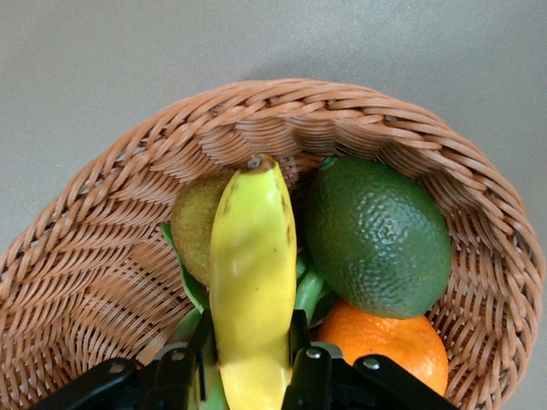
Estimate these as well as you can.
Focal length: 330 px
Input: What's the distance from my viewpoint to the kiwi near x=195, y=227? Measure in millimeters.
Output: 154 mm
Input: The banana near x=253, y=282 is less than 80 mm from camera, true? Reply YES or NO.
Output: NO
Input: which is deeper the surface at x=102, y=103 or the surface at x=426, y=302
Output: the surface at x=102, y=103
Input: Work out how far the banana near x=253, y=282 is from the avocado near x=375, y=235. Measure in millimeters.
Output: 54 mm
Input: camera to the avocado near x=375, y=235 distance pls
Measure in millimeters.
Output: 137 mm
